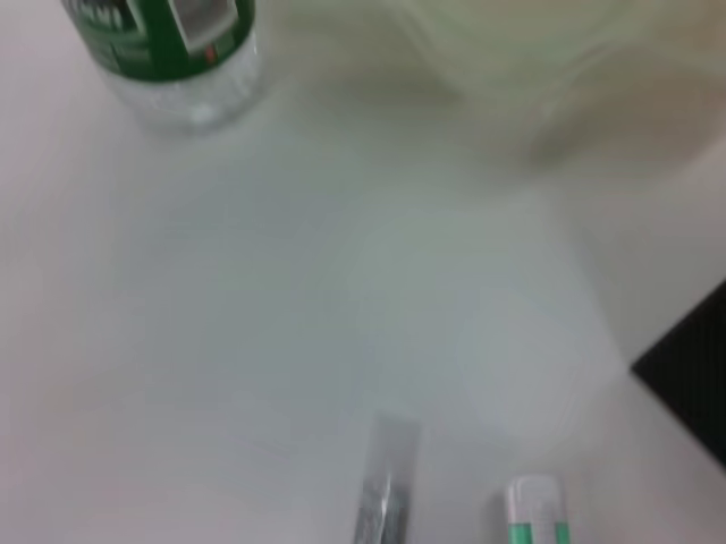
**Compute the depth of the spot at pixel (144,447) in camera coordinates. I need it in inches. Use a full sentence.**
From where the picture was taken, the spot at pixel (144,447) is about 8.4 in away.

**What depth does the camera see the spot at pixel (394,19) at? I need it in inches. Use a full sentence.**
From the viewpoint of this photo, the spot at pixel (394,19) is 10.6 in away.

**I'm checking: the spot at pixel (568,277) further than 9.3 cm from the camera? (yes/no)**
Yes.

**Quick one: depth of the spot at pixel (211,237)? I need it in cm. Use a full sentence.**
The distance from the camera to the spot at pixel (211,237) is 23.9 cm.

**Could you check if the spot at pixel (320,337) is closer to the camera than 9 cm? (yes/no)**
No.

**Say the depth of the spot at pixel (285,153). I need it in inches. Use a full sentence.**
The spot at pixel (285,153) has a depth from the camera of 9.9 in.

